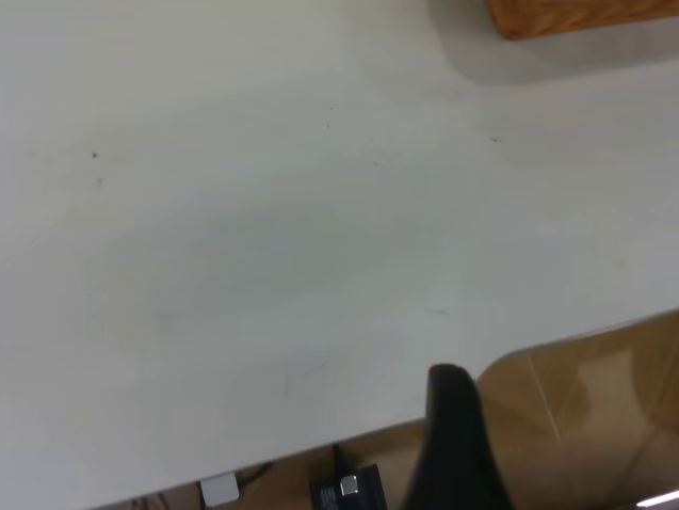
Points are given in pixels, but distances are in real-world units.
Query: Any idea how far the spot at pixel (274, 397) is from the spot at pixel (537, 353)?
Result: roughly 169 millimetres
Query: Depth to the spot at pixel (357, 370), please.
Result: roughly 409 millimetres
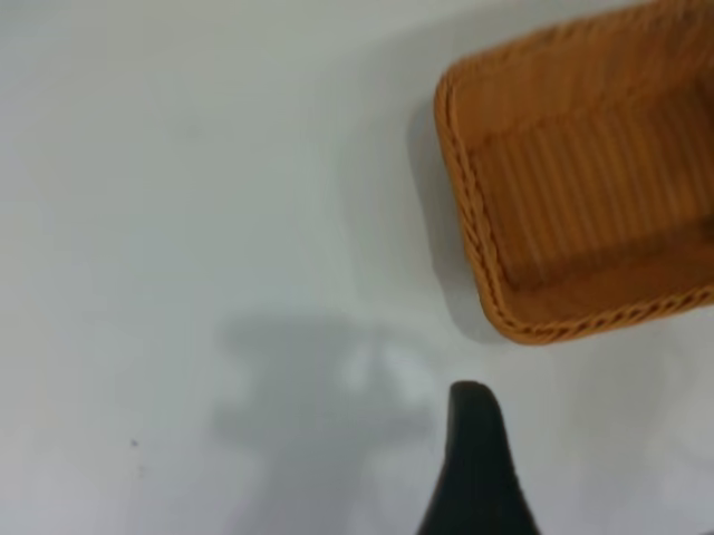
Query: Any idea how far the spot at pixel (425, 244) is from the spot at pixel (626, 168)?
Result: roughly 169 millimetres
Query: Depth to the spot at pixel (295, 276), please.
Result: roughly 537 millimetres
